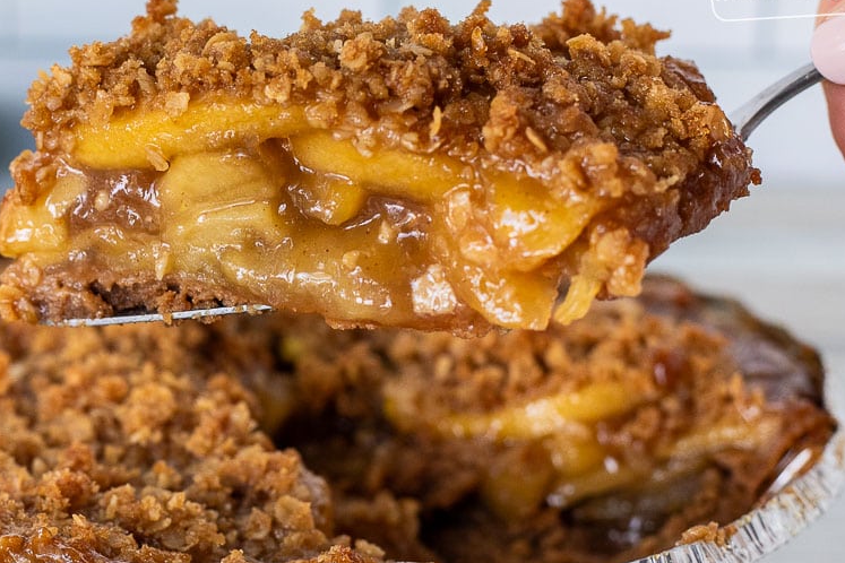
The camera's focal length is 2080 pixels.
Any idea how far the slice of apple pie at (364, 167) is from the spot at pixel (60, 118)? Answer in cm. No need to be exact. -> 5 cm
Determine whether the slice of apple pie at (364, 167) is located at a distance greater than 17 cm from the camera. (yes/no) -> Yes
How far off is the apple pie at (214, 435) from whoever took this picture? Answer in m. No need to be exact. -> 0.37 m
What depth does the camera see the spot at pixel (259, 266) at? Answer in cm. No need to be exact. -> 35 cm
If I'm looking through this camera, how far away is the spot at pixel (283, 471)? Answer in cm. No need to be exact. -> 36 cm
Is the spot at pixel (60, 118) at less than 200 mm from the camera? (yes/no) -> No
